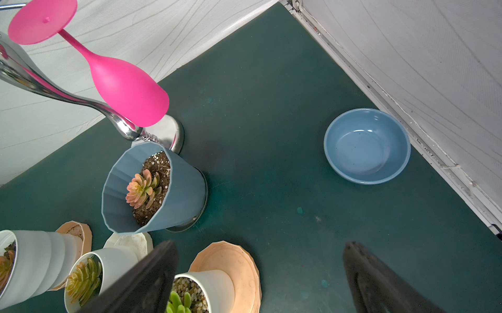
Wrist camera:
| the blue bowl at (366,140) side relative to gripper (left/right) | Right |
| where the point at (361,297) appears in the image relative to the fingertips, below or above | Below |
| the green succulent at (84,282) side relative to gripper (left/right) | Left |
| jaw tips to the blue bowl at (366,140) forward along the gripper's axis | 22.6 cm |
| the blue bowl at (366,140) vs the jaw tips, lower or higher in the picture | Higher |
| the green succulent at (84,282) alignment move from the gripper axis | Left 29.7 cm, then down 23.2 cm |
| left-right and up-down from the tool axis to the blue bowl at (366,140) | Right 19.4 cm, then down 3.0 cm |
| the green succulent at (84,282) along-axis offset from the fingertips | 11.5 cm |
